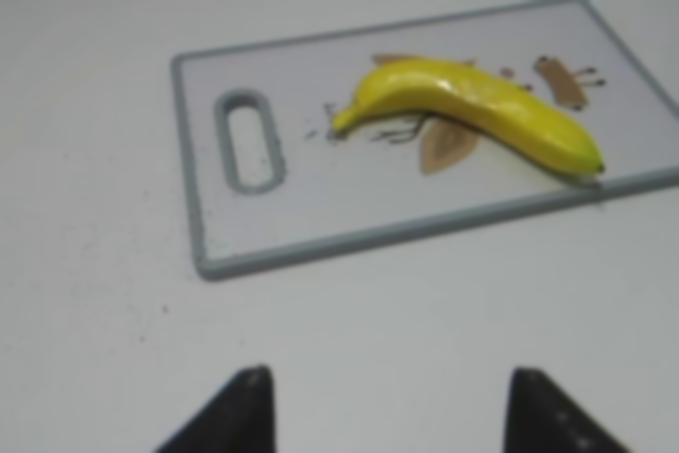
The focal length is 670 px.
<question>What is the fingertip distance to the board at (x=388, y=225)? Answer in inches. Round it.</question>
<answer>About 13 inches.</answer>
